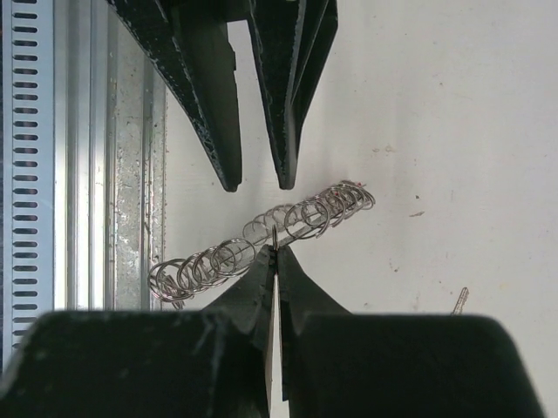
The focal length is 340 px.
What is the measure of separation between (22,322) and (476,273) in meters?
0.415

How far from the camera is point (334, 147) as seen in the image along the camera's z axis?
31.0 cm

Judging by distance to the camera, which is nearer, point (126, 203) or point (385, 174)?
point (126, 203)

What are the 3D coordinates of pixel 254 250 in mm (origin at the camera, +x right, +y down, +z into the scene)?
(-23, 34, 301)

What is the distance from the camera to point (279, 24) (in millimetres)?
101

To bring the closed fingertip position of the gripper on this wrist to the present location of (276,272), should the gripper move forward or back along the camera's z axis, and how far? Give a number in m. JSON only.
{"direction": "back", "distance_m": 0.036}

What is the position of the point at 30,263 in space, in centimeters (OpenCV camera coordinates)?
(-20.8, 4.3, 28.0)

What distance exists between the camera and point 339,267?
31.4cm

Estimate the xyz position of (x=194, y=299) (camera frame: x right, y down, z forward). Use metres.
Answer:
(-0.076, 0.078, 0.300)

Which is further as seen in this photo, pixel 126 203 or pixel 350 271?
pixel 350 271

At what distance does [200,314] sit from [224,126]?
11.4 cm

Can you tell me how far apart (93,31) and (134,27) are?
0.227m

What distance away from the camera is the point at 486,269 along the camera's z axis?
33.5cm

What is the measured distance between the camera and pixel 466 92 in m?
0.325

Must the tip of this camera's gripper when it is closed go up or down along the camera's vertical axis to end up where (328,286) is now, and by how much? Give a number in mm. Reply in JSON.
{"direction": "down", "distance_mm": 51}

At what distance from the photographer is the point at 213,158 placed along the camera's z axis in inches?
5.41

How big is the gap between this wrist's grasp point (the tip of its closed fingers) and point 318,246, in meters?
0.166

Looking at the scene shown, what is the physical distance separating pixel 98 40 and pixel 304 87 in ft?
0.754

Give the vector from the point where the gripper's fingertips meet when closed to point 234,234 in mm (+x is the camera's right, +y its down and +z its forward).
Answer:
(-39, 3, 151)

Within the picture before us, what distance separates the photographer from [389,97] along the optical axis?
0.315 m

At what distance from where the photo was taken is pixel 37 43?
10.84 inches

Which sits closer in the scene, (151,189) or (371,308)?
(151,189)

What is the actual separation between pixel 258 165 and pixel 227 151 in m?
0.162

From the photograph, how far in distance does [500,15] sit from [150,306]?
429 millimetres

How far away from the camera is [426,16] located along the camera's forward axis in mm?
317
